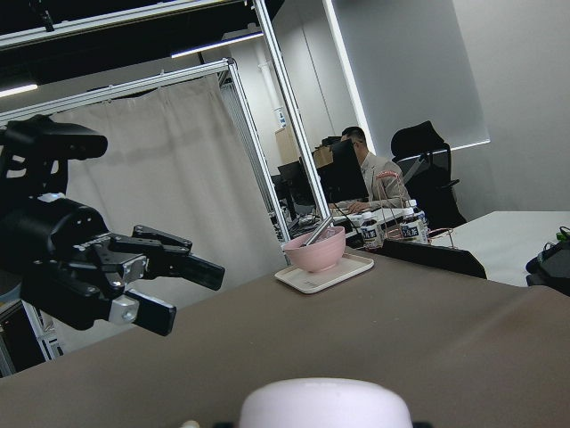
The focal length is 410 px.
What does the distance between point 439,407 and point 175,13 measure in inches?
53.03

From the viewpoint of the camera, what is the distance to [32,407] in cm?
90.0

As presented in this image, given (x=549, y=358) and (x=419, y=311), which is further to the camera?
(x=419, y=311)

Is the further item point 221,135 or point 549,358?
point 221,135

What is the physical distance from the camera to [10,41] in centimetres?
118.9

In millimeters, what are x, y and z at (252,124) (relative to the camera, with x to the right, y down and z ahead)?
(-169, -443, 2067)

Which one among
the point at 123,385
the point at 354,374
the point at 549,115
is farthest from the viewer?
the point at 549,115

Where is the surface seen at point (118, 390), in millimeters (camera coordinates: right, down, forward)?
(-342, 363, 842)

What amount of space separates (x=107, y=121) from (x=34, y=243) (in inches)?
67.10

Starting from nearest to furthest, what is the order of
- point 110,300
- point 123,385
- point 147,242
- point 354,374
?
point 110,300 → point 147,242 → point 354,374 → point 123,385

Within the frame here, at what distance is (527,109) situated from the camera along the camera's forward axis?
8.920 ft

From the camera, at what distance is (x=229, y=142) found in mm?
2004

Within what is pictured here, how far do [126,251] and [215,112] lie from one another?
1.733 metres

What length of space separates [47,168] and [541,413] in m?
0.535

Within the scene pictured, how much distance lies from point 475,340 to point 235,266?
145.7 cm

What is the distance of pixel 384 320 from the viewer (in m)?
0.768

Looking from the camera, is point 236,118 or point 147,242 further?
point 236,118

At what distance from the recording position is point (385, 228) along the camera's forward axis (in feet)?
4.409

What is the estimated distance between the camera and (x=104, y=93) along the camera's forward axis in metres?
1.865

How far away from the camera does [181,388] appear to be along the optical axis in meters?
0.760

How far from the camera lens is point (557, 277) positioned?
2.204 feet

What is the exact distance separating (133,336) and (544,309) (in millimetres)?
1027

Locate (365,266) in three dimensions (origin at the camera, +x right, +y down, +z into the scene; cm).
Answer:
(21.1, 14.2, 109.5)
